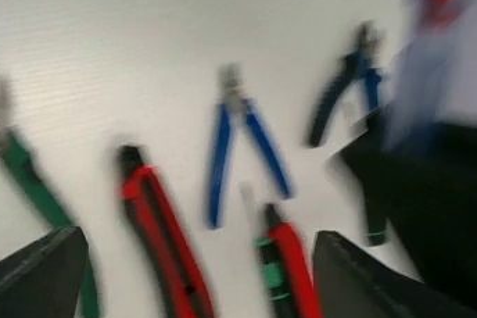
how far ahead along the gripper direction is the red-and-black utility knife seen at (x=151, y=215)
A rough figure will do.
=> ~11 cm
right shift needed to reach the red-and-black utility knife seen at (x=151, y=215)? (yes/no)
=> no
